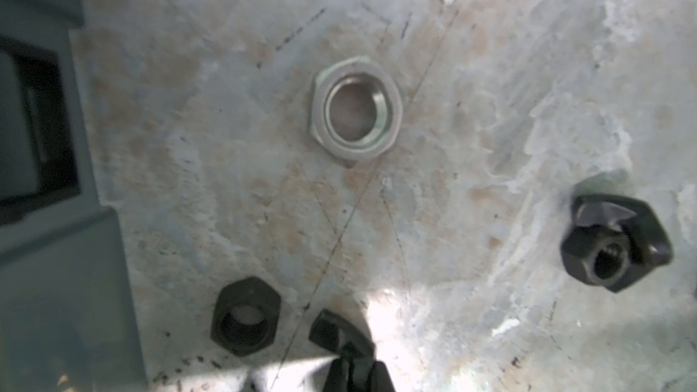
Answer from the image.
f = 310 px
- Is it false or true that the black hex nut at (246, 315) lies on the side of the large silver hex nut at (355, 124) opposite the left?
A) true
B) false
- B
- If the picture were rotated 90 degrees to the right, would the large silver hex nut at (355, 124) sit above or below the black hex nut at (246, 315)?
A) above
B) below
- B
